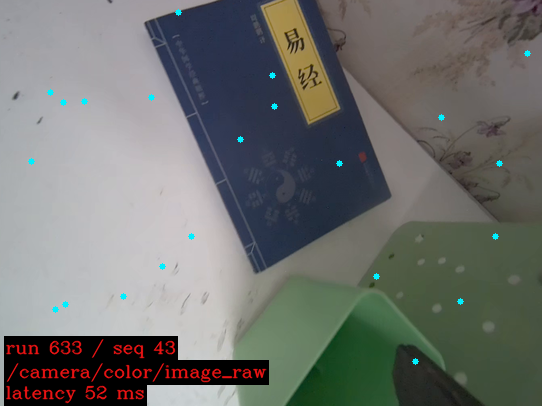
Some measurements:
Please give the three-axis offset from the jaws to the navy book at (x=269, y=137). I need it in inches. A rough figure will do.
0 to the right, 2 up, 6 forward

